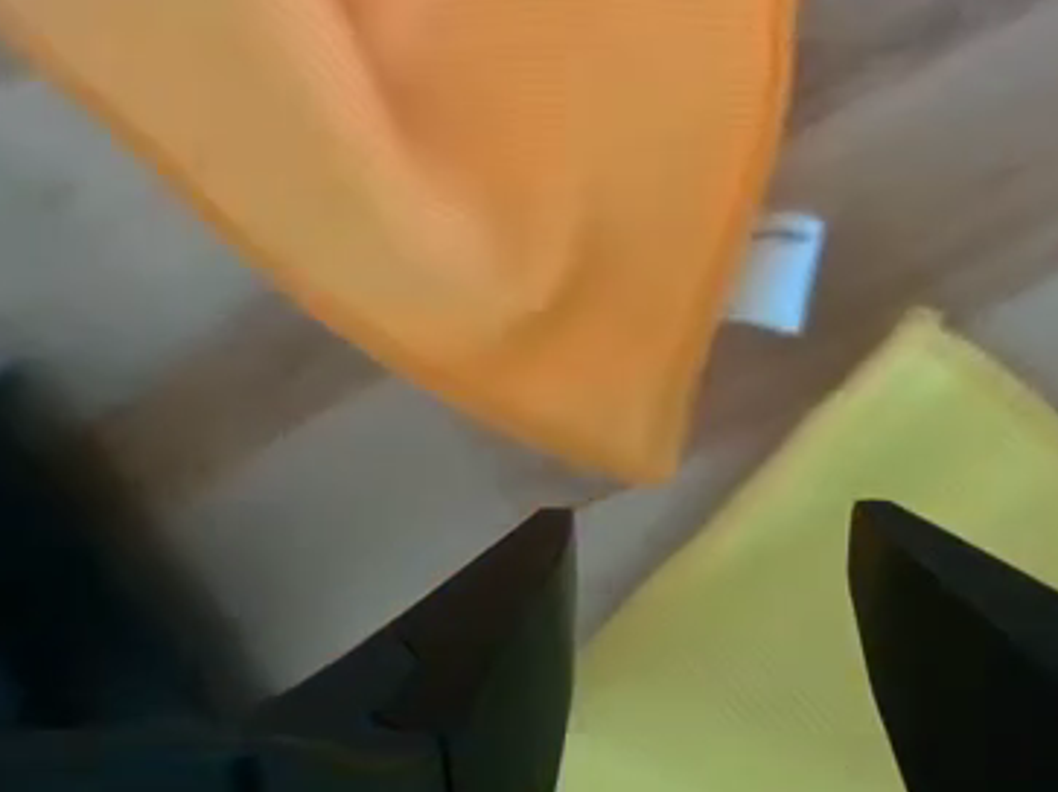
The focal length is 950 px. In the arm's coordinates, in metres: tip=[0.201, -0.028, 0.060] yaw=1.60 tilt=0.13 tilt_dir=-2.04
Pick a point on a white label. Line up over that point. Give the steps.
White label: at (770, 298)
Where the gripper would land: (719, 371)
Offset right in the picture ≈ 0.009 m
Offset up in the picture ≈ 0.016 m
Picture right, in the arm's axes = (cos(yaw), sin(yaw)) = (cos(1.60), sin(1.60)) = (-0.029, 1.000)
Picture up, in the arm's axes = (-sin(yaw), cos(yaw)) = (-1.000, -0.029)
Move = offset right × picture right + offset up × picture up = 0.009 × (-0.029, 1.000) + 0.016 × (-1.000, -0.029) = (-0.016, 0.009) m
Target = tip + move = (0.201, -0.028) + (-0.016, 0.009) = (0.185, -0.019) m
Length of the move = √((-0.016)² + 0.009²) = 0.018 m
Lined up to begin with (within 0.02 m)? 0.018 < 0.02, so yes
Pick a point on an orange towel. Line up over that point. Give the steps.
Orange towel: at (432, 50)
Where the gripper would land: (719, 371)
Offset right in the picture ≈ -0.048 m
Offset up in the picture ≈ 0.058 m
Picture right, in the arm's axes = (cos(yaw), sin(yaw)) = (cos(1.60), sin(1.60)) = (-0.029, 1.000)
Picture up, in the arm's axes = (-sin(yaw), cos(yaw)) = (-1.000, -0.029)
Move = offset right × picture right + offset up × picture up = -0.048 × (-0.029, 1.000) + 0.058 × (-1.000, -0.029) = (-0.057, -0.050) m
Target = tip + move = (0.201, -0.028) + (-0.057, -0.050) = (0.144, -0.078) m
Length of the move = √((-0.057)² + (-0.050)²) = 0.076 m
Lined up to begin with (within 0.02 m)? 0.076 ≥ 0.02, so no
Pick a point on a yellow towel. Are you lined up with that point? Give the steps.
Yellow towel: at (733, 790)
Where the gripper would land: (719, 371)
Offset right in the picture ≈ 0.006 m
Offset up in the picture ≈ -0.082 m
Picture right, in the arm's axes = (cos(yaw), sin(yaw)) = (cos(1.60), sin(1.60)) = (-0.029, 1.000)
Picture up, in the arm's axes = (-sin(yaw), cos(yaw)) = (-1.000, -0.029)
Move = offset right × picture right + offset up × picture up = 0.006 × (-0.029, 1.000) + (-0.082) × (-1.000, -0.029) = (0.082, 0.008) m
Target = tip + move = (0.201, -0.028) + (0.082, 0.008) = (0.283, -0.020) m
Length of the move = √(0.082² + 0.008²) = 0.082 m
Lined up (within 0.02 m)? 0.082 ≥ 0.02, so no
